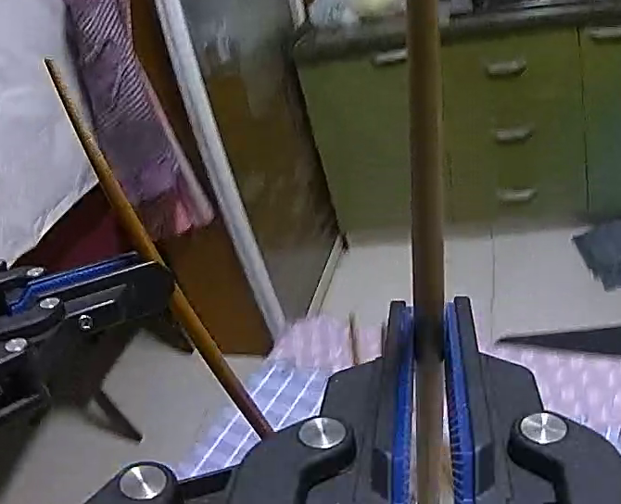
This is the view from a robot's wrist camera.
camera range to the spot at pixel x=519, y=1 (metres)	1.52
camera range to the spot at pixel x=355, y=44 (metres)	1.65
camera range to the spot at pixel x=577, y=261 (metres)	1.72
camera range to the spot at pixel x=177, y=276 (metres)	1.68
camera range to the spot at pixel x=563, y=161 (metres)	1.68
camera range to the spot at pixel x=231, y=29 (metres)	1.43
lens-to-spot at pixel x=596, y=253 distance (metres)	1.71
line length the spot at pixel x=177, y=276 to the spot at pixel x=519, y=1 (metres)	1.32
